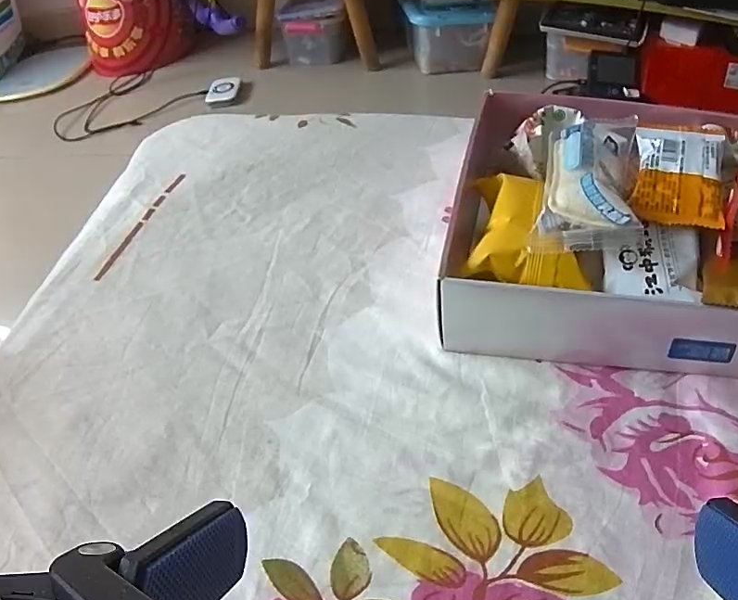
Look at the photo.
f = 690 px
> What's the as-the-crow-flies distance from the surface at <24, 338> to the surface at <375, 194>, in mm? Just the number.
235
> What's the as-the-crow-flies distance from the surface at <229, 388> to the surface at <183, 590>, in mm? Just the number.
224
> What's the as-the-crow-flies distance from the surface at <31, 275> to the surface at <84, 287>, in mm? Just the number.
659
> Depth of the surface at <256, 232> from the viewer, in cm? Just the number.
41.9
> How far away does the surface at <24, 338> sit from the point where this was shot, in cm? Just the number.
37.2
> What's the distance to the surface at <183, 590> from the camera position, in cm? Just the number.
11.1
